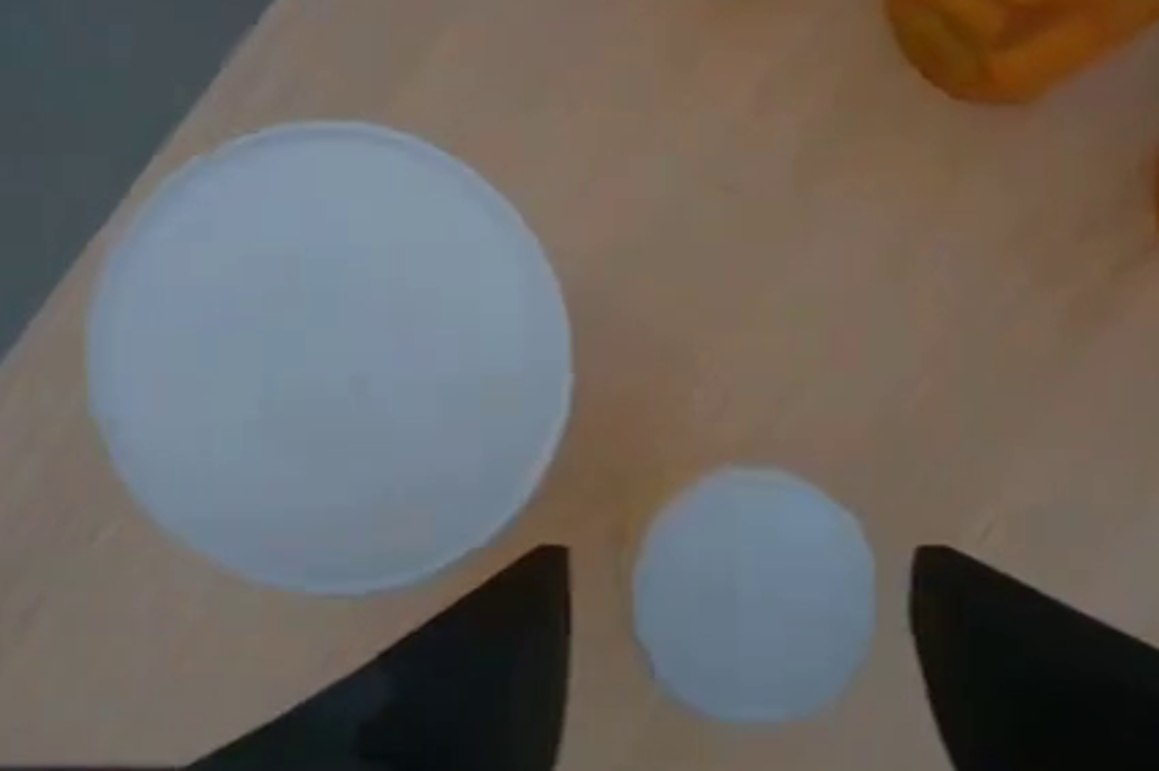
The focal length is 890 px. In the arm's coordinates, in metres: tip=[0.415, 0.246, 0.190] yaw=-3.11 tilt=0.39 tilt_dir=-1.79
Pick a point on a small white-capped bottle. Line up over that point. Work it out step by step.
Small white-capped bottle: at (754, 595)
Where the gripper would land: (744, 589)
Gap right in the image ≈ -0.003 m
Gap up in the image ≈ 0.002 m
Image right, in the arm's axes = (cos(yaw), sin(yaw)) = (cos(-3.11), sin(-3.11)) = (-1.000, -0.032)
Image up, in the arm's axes = (-sin(yaw), cos(yaw)) = (0.032, -1.000)
Move = gap right * image right + gap up * image up = -0.003 * (-1.000, -0.032) + 0.002 * (0.032, -1.000) = (0.003, -0.002) m
Goal = tip + move = (0.415, 0.246) + (0.003, -0.002) = (0.418, 0.244) m
Length of the move = sqrt(0.003^2 + (-0.002)^2) = 0.004 m
Lined up already (within 0.02 m)? 0.004 < 0.02, so yes
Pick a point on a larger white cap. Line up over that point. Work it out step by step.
Larger white cap: at (328, 352)
Where the gripper would land: (744, 589)
Gap right in the image ≈ -0.042 m
Gap up in the image ≈ 0.025 m
Image right, in the arm's axes = (cos(yaw), sin(yaw)) = (cos(-3.11), sin(-3.11)) = (-1.000, -0.032)
Image up, in the arm's axes = (-sin(yaw), cos(yaw)) = (0.032, -1.000)
Move = gap right * image right + gap up * image up = -0.042 * (-1.000, -0.032) + 0.025 * (0.032, -1.000) = (0.043, -0.024) m
Goal = tip + move = (0.415, 0.246) + (0.043, -0.024) = (0.458, 0.222) m
Length of the move = sqrt(0.043^2 + (-0.024)^2) = 0.049 m
Lined up already (within 0.02 m)? 0.049 >= 0.02, so no
